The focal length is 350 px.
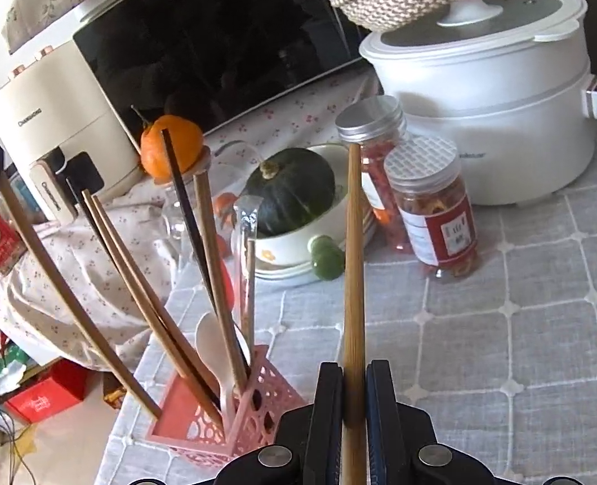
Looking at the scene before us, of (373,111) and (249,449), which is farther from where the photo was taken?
(373,111)

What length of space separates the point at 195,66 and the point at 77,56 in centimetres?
23.8

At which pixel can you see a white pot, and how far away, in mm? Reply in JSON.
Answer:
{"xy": [494, 106], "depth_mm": 304}

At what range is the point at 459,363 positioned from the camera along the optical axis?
28.7cm

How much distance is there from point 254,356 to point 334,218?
0.174 meters

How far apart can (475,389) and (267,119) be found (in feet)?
1.659

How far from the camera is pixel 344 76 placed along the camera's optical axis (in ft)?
2.018

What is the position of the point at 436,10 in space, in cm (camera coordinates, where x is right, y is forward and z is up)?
(13.4, 35.8, 24.1)

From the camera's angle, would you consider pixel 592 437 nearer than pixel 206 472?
Yes

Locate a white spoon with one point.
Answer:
[210,332]

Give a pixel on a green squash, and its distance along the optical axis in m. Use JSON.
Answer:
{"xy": [291, 188], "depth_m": 0.397}

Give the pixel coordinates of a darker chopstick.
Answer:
(192, 225)

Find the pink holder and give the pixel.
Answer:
(218,422)

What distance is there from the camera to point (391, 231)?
1.270 feet

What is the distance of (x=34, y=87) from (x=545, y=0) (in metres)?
0.721

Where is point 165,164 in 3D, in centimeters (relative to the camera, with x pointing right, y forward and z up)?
(-15.6, 45.6, 9.0)

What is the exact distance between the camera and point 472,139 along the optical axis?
1.093 ft

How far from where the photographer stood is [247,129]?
2.057 feet

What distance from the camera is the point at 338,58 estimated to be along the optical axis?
56.7 centimetres

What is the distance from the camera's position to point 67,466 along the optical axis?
81.2 cm

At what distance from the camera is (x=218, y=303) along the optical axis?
20.8 cm

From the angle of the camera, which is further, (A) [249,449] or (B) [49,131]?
(B) [49,131]
